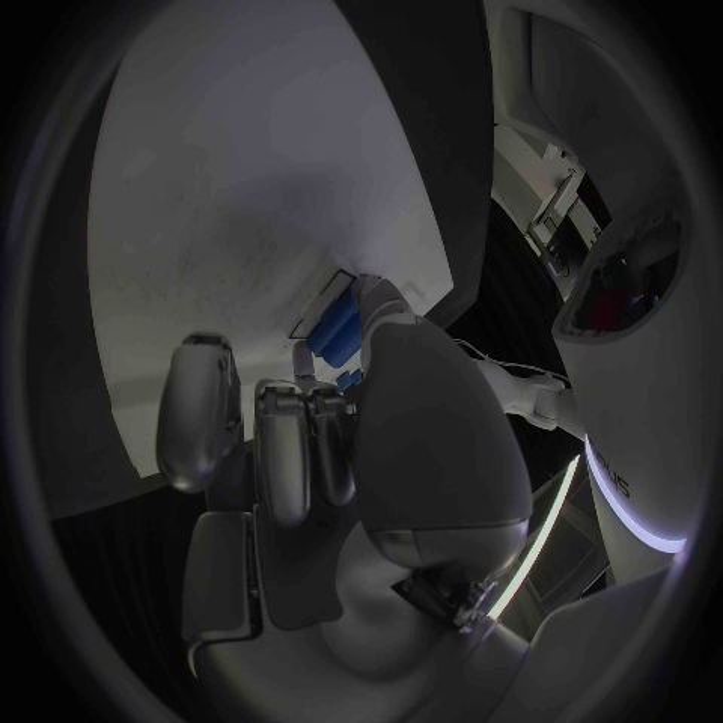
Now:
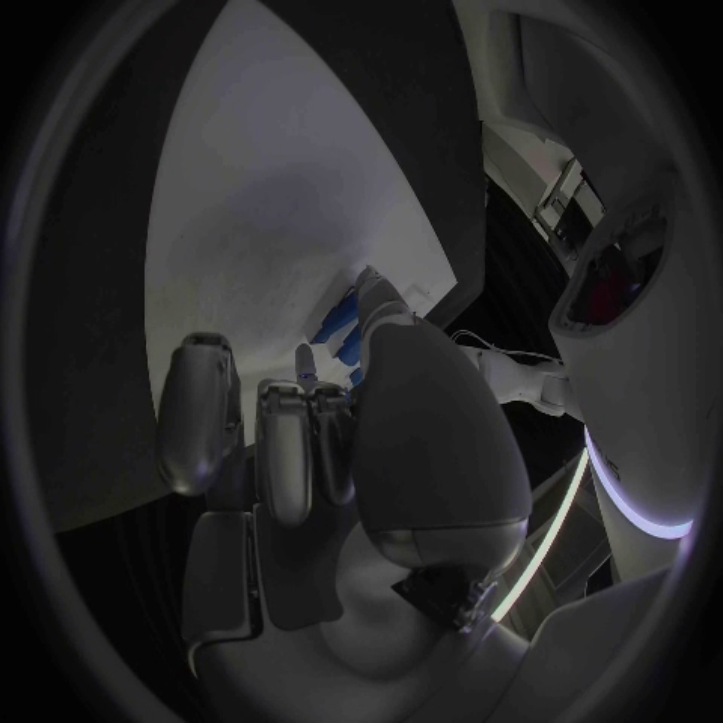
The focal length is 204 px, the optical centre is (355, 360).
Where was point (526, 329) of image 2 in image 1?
[516, 341]
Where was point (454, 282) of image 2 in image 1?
[451, 286]
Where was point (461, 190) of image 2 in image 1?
[468, 184]
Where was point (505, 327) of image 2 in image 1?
[495, 339]
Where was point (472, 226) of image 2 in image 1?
[474, 227]
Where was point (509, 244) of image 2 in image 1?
[502, 257]
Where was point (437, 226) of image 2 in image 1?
[441, 221]
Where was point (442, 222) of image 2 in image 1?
[446, 216]
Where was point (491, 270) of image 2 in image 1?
[483, 282]
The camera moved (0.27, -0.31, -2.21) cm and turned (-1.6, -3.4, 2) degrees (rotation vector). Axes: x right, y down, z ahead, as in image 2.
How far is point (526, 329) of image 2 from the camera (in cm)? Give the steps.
Same point in image 1: (516, 341)
Lens distortion: too large to triangulate
Estimated depth ≈ 92.7 cm
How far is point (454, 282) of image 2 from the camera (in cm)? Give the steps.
Same point in image 1: (451, 286)
Lens distortion: too large to triangulate
Estimated depth ≈ 31.3 cm
